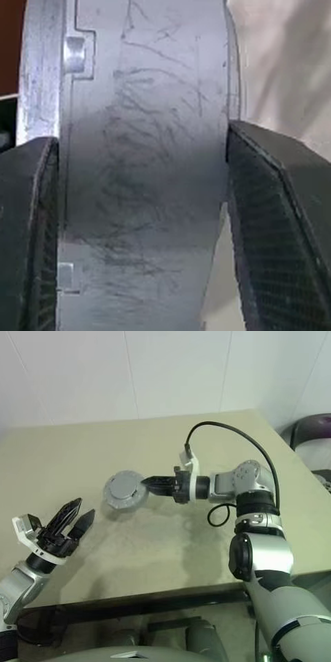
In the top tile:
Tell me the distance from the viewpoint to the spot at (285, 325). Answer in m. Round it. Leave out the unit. 0.08
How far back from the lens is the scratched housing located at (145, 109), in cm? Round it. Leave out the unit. 10
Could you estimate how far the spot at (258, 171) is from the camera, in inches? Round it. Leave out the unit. 3
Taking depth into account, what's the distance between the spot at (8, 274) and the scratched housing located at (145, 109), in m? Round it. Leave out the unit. 0.04
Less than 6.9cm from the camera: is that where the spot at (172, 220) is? Nope
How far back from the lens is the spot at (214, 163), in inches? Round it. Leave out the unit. 4
